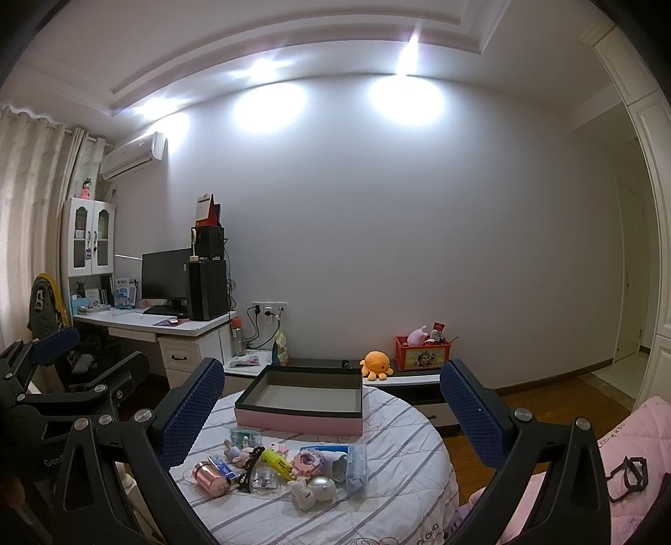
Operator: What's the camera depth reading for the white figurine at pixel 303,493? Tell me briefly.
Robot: 27.9 cm.
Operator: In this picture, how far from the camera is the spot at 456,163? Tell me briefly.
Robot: Looks like 150.0 cm.
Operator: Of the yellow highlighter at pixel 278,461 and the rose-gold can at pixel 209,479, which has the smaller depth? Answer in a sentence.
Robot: The rose-gold can sits closer.
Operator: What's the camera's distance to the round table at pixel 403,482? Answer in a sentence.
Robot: I'd estimate 31.9 cm.
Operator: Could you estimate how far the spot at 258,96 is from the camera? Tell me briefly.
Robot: 158.7 cm from the camera.
